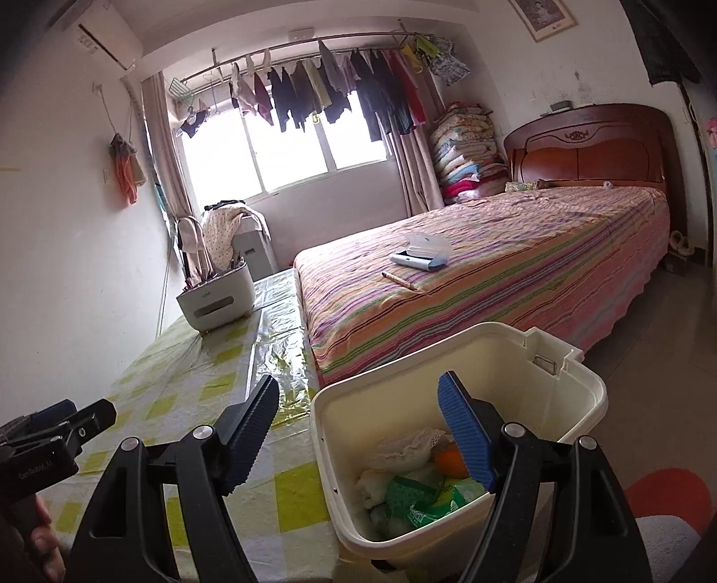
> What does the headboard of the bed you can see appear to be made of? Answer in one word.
Wood
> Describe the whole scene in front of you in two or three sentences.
I'm in a bedroom with a large bed under a striped, multicoloured cover, next to a surface covered with a green and white checked cloth. A cream bin with some crumpled bags and other items inside stands close to my gripper. Clothes hang from a rail in front of a bright window, and a tall stack of folded bedding sits in the corner by the headboard.
> How far apart are the collected trash at pixel (417, 485) and the bin at pixel (583, 390) in real space, point to point? Measure in millimeters. Tell me briefly.
Somewhere around 169 millimeters.
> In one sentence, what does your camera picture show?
It shows a bedroom seen past black gripper jaws with blue pads, with an open cream container in front of a striped bed and laundry hanging by the window.
